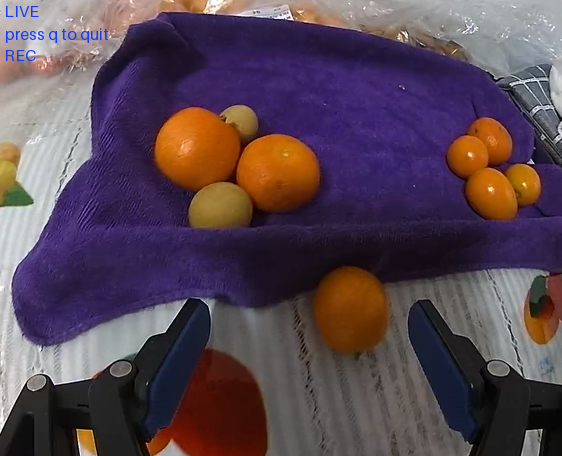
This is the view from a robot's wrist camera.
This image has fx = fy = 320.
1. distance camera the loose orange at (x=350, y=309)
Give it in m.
The camera is 0.117 m from the loose orange at (x=350, y=309).
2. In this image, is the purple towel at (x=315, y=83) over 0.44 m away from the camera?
no
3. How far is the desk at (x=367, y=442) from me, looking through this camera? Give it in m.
Depth: 0.111 m.
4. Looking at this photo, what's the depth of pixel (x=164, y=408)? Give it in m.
Estimated at 0.071 m.
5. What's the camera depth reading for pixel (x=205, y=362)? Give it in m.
It's about 0.122 m away.
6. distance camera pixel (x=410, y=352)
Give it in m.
The camera is 0.136 m from pixel (x=410, y=352).
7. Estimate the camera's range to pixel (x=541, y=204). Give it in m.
Roughly 0.201 m.
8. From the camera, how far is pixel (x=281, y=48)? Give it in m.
The depth is 0.240 m.
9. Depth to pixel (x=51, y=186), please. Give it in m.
The camera is 0.152 m from pixel (x=51, y=186).
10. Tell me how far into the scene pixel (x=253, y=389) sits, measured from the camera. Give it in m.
Roughly 0.119 m.
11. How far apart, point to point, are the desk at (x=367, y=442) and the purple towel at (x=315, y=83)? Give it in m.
Somewhere around 0.241 m.
